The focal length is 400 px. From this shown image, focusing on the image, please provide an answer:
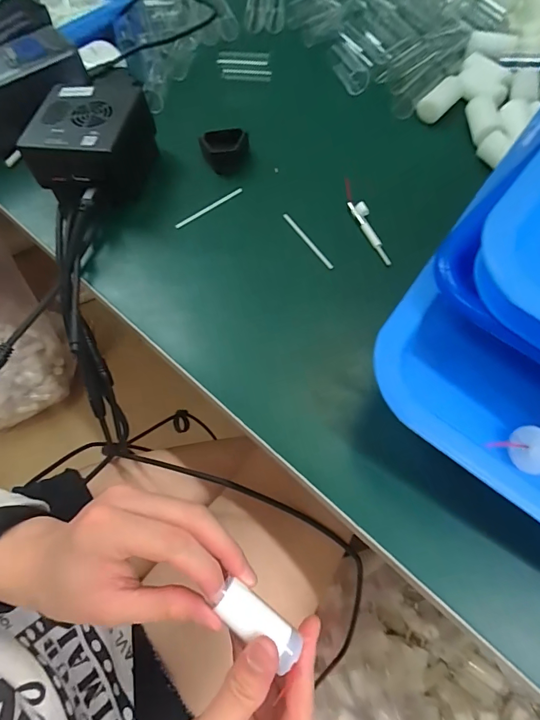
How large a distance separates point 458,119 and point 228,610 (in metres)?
0.407

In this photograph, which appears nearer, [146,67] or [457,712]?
[146,67]

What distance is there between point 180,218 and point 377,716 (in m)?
0.571

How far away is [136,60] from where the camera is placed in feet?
1.294

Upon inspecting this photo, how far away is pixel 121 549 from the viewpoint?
199mm

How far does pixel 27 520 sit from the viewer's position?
25.2cm

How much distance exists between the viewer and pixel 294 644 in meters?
0.207

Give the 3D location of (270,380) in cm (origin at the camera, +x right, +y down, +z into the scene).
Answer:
(0.0, 2.3, 44.9)

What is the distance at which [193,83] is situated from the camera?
1.348ft

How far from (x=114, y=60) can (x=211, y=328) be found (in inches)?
10.46

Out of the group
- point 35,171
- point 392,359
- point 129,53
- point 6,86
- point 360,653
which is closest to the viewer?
point 392,359

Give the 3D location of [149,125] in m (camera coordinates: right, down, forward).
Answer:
(-0.098, -0.191, 0.330)

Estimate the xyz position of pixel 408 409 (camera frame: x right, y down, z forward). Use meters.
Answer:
(0.063, 0.023, 0.185)

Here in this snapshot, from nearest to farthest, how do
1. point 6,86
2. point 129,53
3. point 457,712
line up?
1. point 6,86
2. point 129,53
3. point 457,712

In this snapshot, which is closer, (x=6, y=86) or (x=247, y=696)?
(x=247, y=696)

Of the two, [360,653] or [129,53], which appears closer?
[129,53]

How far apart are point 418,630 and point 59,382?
0.869 meters

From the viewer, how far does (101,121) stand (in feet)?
0.952

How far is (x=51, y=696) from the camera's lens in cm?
26.0

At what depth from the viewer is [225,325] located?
0.403 m

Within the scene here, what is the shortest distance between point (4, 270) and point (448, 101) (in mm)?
876

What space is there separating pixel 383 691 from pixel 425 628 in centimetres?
8.4

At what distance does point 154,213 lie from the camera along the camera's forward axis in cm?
30.9
